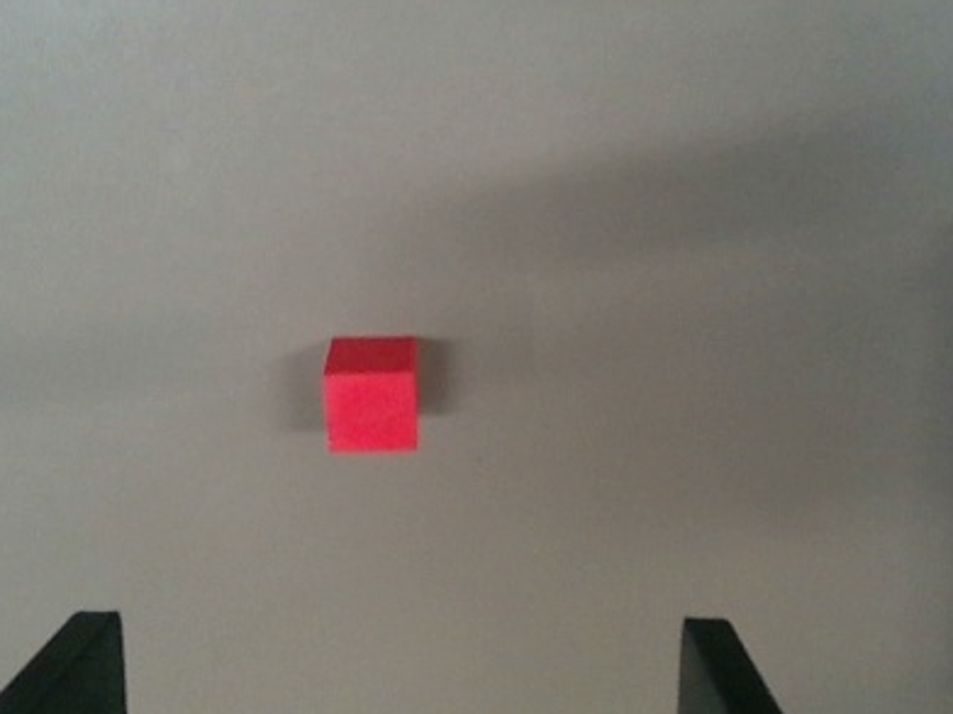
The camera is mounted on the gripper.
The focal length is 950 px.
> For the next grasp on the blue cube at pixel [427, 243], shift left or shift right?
I can't tell, because I don't see any blue cube.
